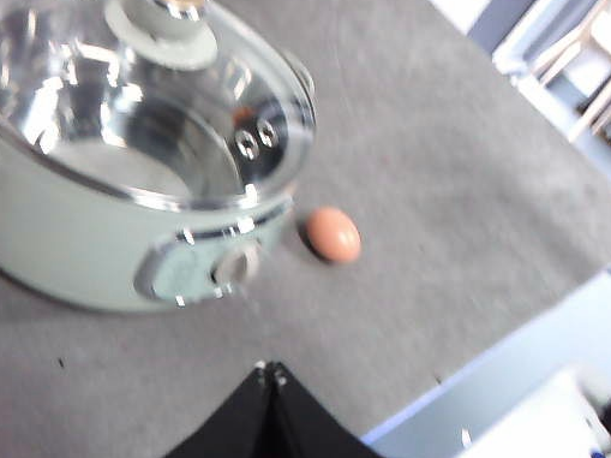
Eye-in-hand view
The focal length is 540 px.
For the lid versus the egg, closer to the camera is the lid.
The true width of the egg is 0.052 m.
